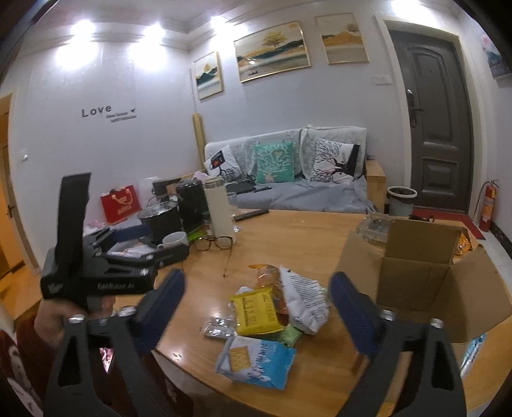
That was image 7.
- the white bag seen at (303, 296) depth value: 1.0 feet.
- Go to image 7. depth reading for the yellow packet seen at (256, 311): 1.0 feet.
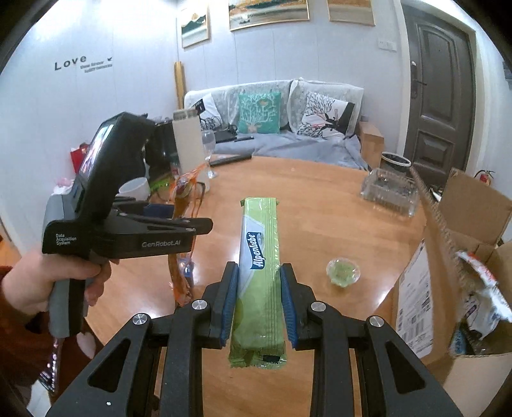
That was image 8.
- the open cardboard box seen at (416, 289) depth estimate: 0.4 feet.
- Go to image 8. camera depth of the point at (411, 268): 0.5 feet.
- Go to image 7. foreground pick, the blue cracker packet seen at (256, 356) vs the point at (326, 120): The blue cracker packet seen at (256, 356).
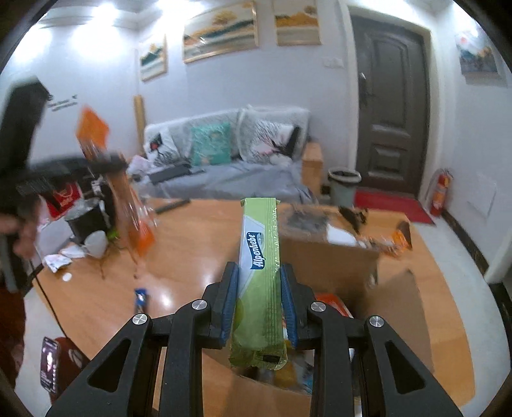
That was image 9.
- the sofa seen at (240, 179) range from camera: 4.3 feet.
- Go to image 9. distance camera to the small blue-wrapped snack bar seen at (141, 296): 1.1 feet.
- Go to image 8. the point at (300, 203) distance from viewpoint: 1.3 feet.
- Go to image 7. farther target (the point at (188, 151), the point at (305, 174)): The point at (188, 151).
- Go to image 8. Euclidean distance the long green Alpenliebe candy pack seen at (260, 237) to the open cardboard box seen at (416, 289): 0.5 feet.
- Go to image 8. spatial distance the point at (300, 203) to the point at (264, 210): 0.9 feet.
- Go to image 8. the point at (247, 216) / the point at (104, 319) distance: 0.8 feet.
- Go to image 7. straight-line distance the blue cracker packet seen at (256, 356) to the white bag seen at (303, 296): 0.4 feet.
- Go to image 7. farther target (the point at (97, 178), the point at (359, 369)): The point at (97, 178).
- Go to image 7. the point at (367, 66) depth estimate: 3.8 feet.
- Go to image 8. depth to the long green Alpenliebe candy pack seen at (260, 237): 0.5 feet.
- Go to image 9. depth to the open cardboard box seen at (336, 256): 0.7 feet.
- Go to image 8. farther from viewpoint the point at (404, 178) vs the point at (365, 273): The point at (404, 178).
